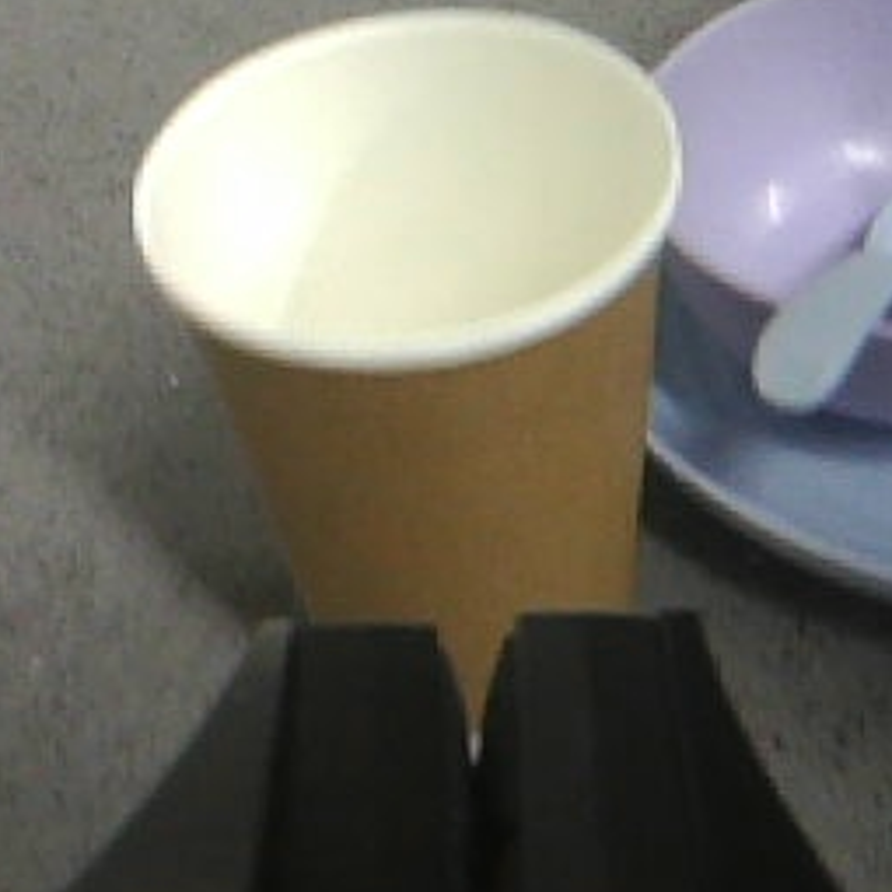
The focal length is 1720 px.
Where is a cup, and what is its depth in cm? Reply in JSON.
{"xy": [400, 218], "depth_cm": 32.1}
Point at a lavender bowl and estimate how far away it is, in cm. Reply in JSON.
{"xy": [858, 85], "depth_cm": 43.4}
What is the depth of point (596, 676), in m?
0.102
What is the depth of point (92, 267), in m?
0.472
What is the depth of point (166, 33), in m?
0.558
